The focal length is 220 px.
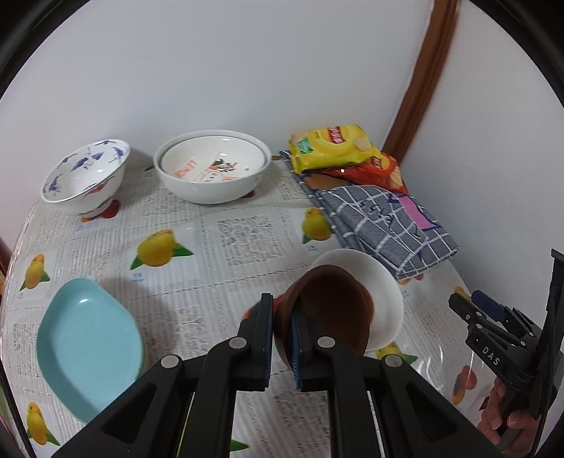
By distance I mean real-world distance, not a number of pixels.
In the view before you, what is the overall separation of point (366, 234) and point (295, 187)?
7.08 inches

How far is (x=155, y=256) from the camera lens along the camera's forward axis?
0.252 metres

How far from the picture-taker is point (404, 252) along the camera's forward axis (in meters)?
0.265

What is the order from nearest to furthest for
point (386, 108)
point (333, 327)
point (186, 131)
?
point (333, 327) → point (186, 131) → point (386, 108)

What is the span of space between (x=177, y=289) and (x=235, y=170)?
0.247 metres

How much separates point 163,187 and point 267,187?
0.194 m

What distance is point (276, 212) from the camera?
1.134ft

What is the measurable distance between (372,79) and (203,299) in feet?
1.984

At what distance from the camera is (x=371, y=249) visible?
0.289m

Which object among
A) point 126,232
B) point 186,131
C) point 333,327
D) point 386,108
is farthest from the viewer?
point 386,108

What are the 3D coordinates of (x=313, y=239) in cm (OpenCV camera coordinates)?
(4.9, 1.6, 33.8)

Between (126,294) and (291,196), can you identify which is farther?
(291,196)

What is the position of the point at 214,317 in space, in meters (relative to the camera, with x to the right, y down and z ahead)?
(-0.076, 0.097, 0.222)

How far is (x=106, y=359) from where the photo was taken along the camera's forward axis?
141mm

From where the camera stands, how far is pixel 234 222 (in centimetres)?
31.7

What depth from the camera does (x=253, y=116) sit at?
42.2cm

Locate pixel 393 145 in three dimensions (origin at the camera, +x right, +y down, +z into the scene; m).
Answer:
(0.344, -0.265, 0.580)

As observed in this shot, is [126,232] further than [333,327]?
Yes

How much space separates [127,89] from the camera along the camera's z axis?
0.263 metres

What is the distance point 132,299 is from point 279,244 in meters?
0.214

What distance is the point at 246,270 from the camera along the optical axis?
0.897 feet

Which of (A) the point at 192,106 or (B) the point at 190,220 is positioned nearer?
(B) the point at 190,220

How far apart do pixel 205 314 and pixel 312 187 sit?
0.984ft
